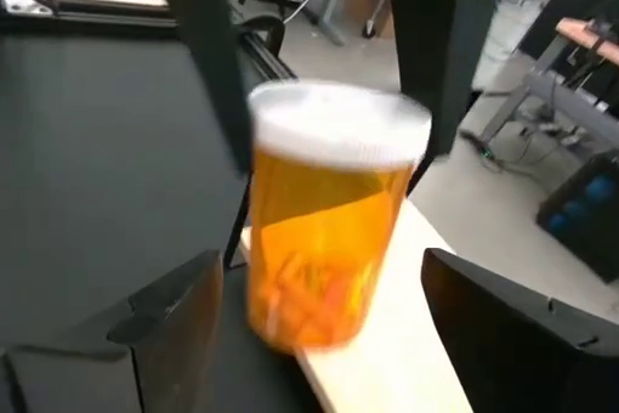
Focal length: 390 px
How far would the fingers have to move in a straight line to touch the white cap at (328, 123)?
0.041 m away.
